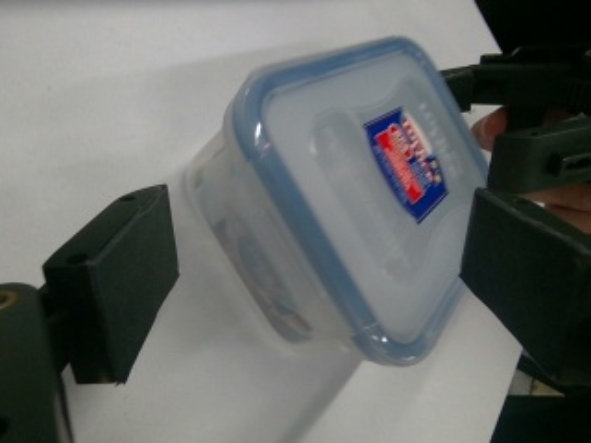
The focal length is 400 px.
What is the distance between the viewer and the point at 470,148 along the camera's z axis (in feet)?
0.579

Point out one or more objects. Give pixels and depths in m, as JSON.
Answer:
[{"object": "container", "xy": [337, 194], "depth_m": 0.110}]

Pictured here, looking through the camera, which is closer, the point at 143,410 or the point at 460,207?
the point at 143,410

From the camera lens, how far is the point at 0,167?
0.347 ft

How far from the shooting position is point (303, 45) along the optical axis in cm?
20.9

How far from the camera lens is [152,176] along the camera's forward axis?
13.3 centimetres

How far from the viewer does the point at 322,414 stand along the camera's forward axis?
0.147 metres

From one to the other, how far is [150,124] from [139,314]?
0.079 meters

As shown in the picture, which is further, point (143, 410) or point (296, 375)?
point (296, 375)

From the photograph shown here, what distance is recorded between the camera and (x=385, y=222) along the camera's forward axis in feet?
0.390

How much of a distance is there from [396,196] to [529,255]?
4.9cm

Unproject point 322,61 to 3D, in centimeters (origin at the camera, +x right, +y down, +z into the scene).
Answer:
(0.8, -4.9, 12.4)

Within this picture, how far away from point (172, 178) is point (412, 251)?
0.083m

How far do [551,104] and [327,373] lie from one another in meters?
0.172

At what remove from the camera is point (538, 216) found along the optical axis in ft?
0.273

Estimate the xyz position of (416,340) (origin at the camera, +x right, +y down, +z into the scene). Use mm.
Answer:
(34, 34, 113)

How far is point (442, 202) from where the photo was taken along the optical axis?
0.144 m

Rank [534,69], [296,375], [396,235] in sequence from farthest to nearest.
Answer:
[534,69] > [296,375] > [396,235]
